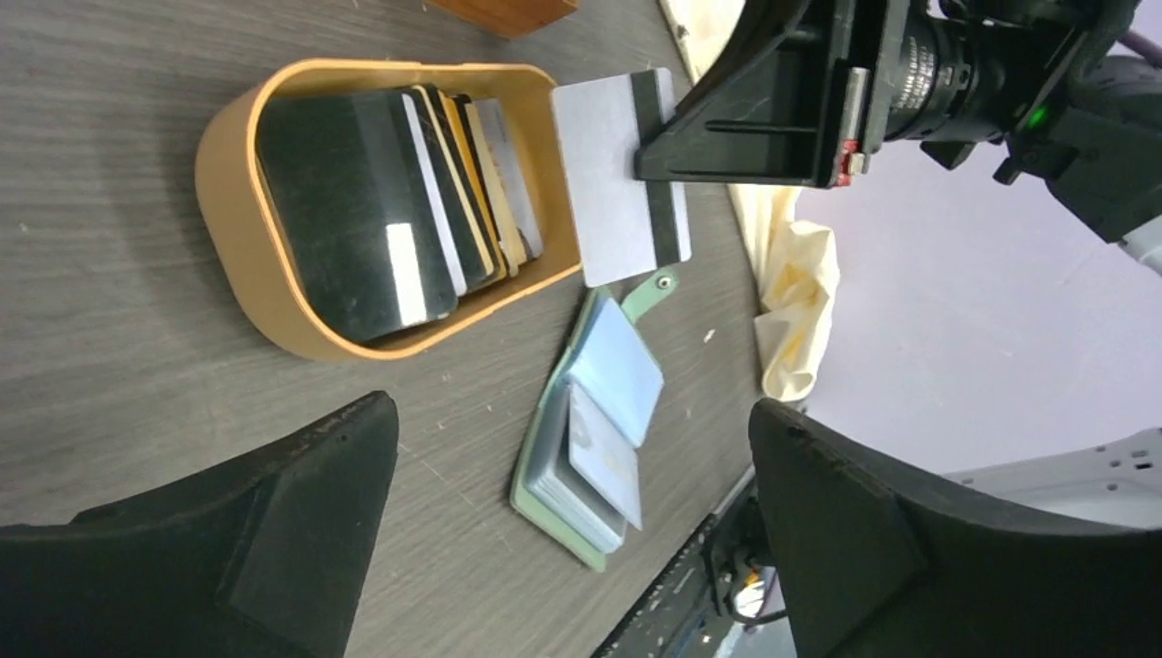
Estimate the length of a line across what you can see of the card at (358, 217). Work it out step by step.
Real span ≈ 8.2 cm
Edges: (327, 96), (389, 331)
Span in pixels = sqrt((389 - 327)^2 + (331 - 96)^2) = 243 px
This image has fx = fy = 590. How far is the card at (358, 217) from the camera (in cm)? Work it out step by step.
Distance = focal length * real span / span in pixels = 590 * 8.2 / 243 = 19.9 cm
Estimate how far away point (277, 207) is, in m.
0.190
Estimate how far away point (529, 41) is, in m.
0.356
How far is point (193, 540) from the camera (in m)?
0.070
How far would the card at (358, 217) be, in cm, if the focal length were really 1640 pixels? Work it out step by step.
Distance = focal length * real span / span in pixels = 1640 * 8.2 / 243 = 55.3 cm
